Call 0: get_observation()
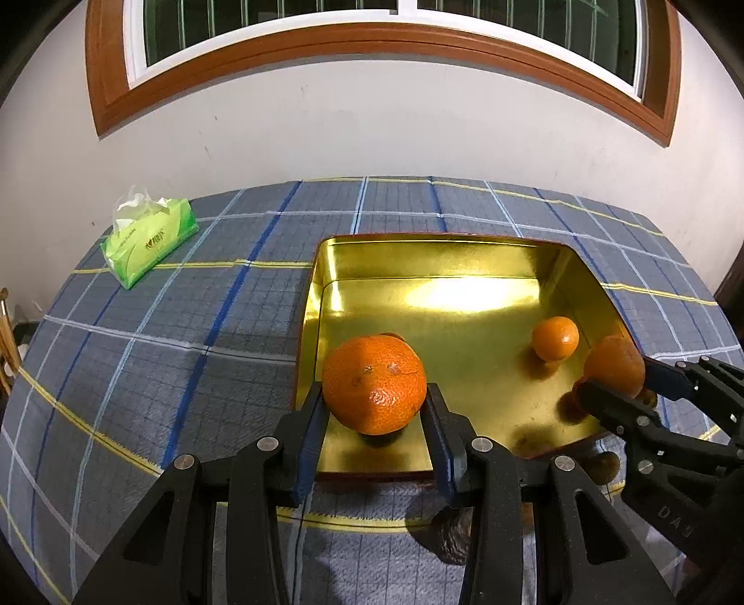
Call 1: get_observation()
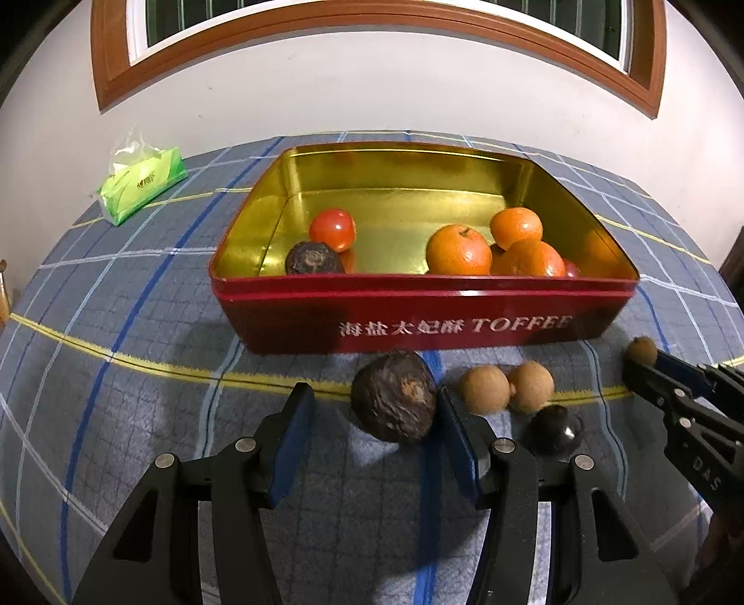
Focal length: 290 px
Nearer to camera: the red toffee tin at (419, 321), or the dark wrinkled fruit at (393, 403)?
the dark wrinkled fruit
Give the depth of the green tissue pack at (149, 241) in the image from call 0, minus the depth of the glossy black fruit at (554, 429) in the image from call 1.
16.8 cm
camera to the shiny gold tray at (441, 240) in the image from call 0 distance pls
22.6 cm
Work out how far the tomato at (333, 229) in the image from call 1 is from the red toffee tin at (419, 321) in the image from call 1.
8.7 cm
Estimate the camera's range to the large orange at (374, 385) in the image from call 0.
9.5 cm
